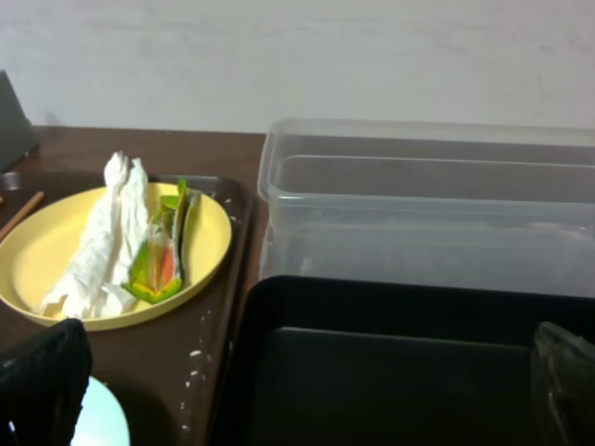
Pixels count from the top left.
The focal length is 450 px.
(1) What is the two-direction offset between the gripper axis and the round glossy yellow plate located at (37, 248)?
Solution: left 22.7 centimeters, then down 12.3 centimeters
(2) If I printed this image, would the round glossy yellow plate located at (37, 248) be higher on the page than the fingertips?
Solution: yes
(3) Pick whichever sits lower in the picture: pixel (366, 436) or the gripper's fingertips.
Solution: pixel (366, 436)
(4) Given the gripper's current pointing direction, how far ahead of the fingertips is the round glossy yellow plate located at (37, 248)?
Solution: about 25.0 centimeters
